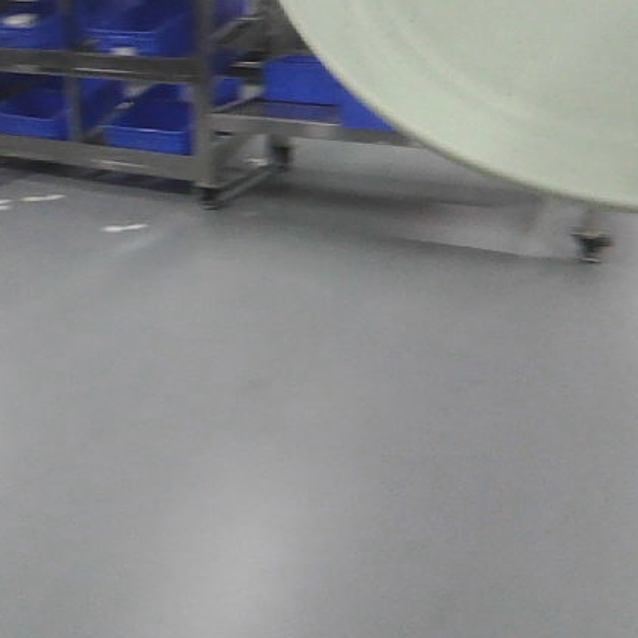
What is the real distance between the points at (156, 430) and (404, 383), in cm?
60.9
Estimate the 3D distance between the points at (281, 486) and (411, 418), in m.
0.37
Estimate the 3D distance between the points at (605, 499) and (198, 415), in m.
0.87
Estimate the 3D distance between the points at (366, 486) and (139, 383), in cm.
63.7
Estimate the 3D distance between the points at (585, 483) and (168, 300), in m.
1.31
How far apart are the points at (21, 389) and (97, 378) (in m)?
0.18
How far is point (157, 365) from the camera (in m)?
1.96
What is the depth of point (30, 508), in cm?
143.2
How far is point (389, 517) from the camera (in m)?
1.40
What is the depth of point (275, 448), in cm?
158.9
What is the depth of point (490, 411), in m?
1.70
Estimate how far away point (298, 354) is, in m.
1.97
